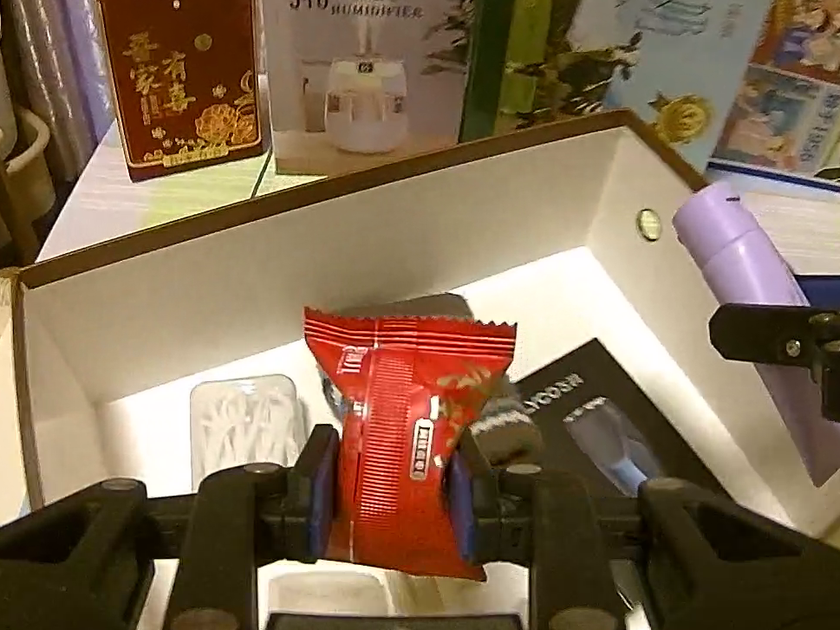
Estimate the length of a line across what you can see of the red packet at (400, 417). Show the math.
Physical span ≈ 5.7 cm
Opposite edges: (386, 567), (411, 317)
Span in the image = √((411 - 386)² + (567 - 317)²) = 251 px
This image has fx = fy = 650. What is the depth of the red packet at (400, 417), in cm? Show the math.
Depth = focal length × physical span / span in the image = 650 × 5.7 / 251 = 14.8 cm
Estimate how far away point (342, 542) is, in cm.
13.1
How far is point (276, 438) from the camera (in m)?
0.307
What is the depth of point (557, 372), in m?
0.317
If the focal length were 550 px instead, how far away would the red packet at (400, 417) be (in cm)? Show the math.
Depth = focal length × physical span / span in the image = 550 × 5.7 / 251 = 12.5 cm
